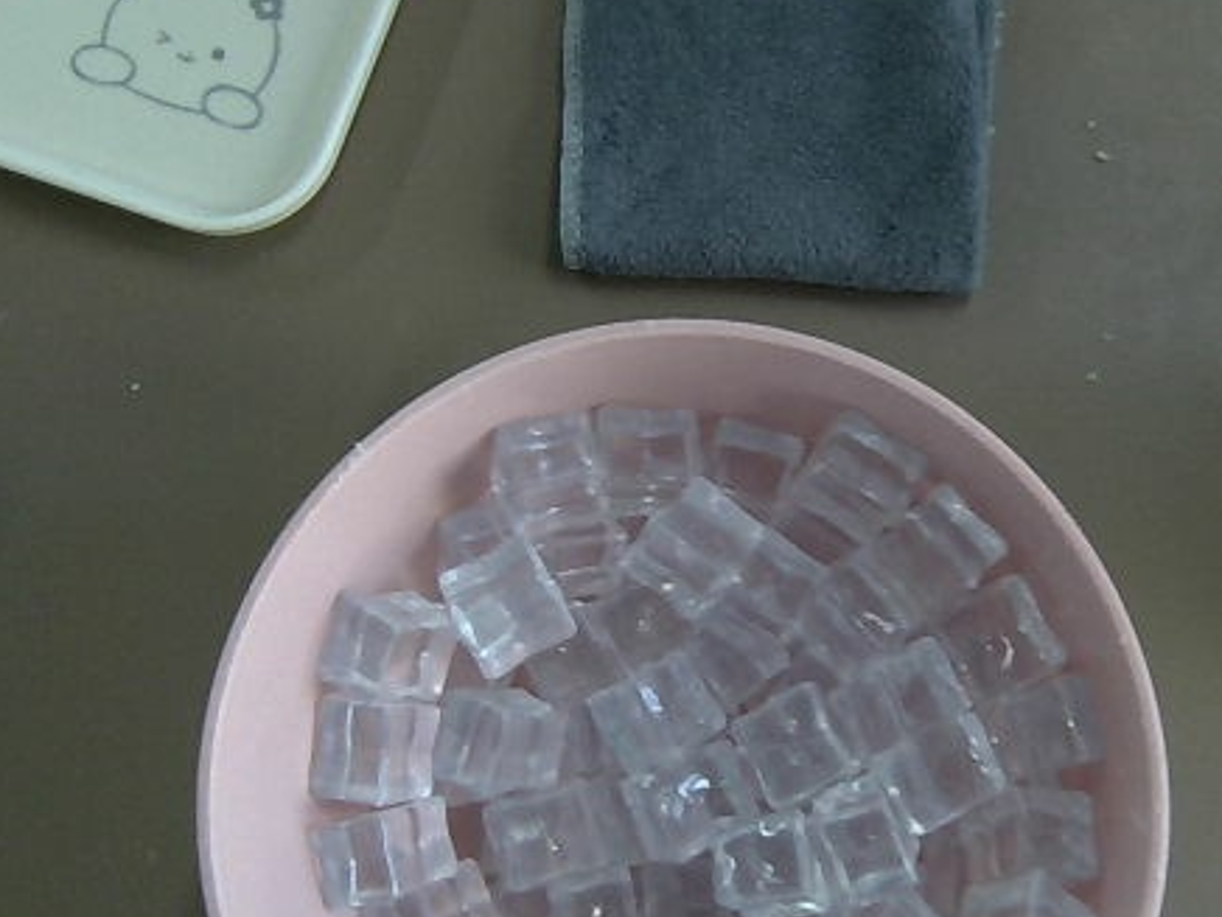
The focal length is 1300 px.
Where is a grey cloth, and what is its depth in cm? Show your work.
Pixel: (777, 77)
Opposite edges: (564, 105), (990, 105)
Apparent size = 990 − 564 = 426 px
Physical size ≈ 12.3 cm
Distance = focal length × physical size ÷ apparent size = 1300 × 12.3 ÷ 426 = 37.5 cm
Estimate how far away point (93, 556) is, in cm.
37.0
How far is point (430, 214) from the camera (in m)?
0.383
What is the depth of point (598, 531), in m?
0.315
